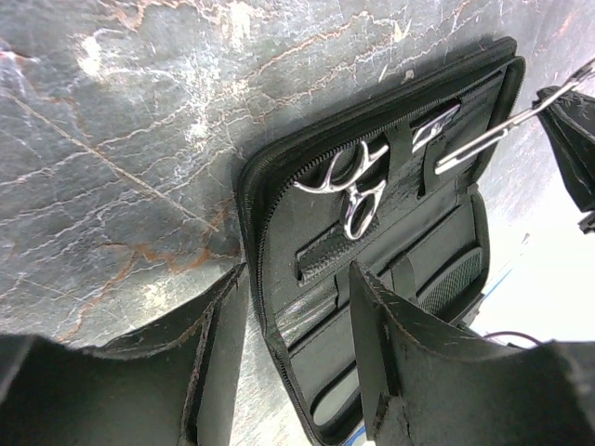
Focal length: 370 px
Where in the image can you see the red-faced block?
Can't see any red-faced block
Give the pixel coordinates of the case.
(446, 269)
